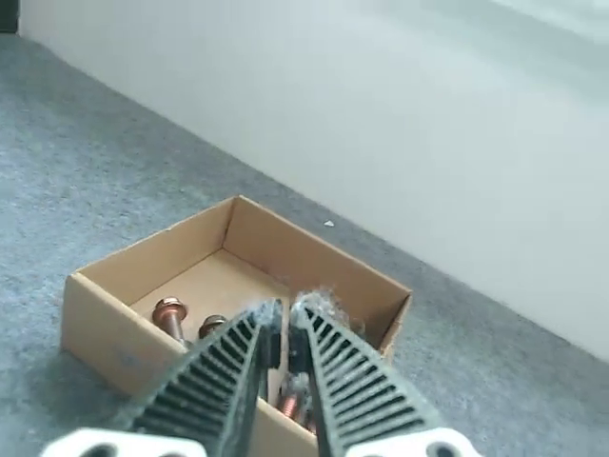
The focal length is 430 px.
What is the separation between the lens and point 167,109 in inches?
21.38

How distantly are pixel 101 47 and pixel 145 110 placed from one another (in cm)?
10.4

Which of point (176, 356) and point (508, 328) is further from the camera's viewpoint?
point (508, 328)

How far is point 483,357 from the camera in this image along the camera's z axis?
35.2cm

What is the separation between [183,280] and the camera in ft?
1.005

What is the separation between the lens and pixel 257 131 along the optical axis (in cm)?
49.6

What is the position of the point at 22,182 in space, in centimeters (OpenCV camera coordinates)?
(-23.4, -3.7, 34.3)

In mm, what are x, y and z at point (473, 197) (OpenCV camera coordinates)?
(153, -30, 415)

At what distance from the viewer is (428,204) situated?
17.15 inches

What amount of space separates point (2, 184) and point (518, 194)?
17.07 inches

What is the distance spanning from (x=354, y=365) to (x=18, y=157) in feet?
1.283

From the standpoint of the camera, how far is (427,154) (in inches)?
16.53

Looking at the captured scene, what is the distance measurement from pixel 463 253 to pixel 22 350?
1.223 ft

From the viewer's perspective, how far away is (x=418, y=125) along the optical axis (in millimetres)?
415

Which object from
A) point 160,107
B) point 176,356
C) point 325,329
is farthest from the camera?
point 160,107

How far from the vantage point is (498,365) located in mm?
350

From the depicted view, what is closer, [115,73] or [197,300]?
[197,300]

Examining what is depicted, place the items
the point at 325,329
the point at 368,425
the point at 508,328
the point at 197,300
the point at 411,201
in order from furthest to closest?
the point at 411,201, the point at 508,328, the point at 197,300, the point at 325,329, the point at 368,425

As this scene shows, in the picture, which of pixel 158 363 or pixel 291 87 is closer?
pixel 158 363

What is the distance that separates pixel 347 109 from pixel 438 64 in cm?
9.7

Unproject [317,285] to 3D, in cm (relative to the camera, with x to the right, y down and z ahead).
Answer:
(0.2, 4.3, 32.6)

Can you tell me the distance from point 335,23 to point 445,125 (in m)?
0.146

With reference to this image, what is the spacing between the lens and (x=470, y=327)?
38.2cm
